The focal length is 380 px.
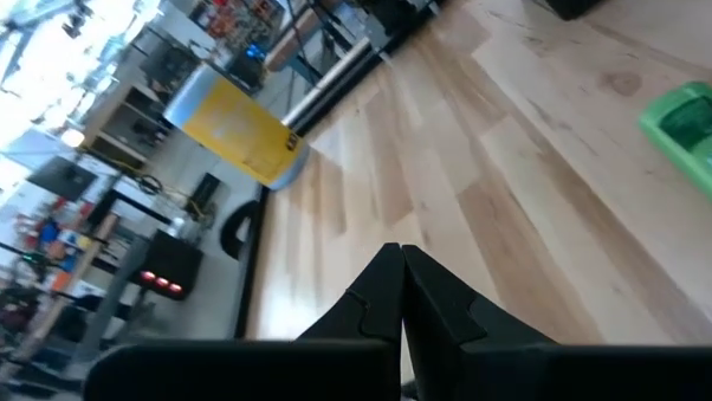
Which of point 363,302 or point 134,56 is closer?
point 363,302

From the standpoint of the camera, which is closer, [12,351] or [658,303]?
[658,303]

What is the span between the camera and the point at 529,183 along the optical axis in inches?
11.37

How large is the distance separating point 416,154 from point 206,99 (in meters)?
0.339

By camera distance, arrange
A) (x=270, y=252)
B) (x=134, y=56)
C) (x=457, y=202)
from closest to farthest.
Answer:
(x=457, y=202) → (x=270, y=252) → (x=134, y=56)

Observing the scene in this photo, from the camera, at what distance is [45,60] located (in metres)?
4.602

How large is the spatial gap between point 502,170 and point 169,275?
11.882 ft

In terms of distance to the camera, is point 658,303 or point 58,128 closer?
point 658,303

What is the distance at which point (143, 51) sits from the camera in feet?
16.593

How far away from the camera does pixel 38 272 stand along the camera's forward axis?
341.5cm

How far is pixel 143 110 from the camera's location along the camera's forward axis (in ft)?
16.924

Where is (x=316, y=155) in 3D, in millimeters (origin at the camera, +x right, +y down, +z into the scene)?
(-66, -75, 647)

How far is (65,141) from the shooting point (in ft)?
15.129

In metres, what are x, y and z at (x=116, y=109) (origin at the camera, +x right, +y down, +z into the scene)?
(-3.076, -1.169, 4.983)

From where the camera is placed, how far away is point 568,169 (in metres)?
0.269

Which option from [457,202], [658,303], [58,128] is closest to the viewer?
[658,303]

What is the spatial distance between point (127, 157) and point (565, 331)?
570.5cm

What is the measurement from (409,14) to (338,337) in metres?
0.655

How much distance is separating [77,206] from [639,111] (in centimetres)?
444.6

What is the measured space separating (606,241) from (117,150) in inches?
225.93

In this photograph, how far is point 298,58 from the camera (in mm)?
1703

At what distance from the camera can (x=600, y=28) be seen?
1.056ft

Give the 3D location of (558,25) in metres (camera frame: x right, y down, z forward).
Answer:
(0.198, -0.171, 0.365)
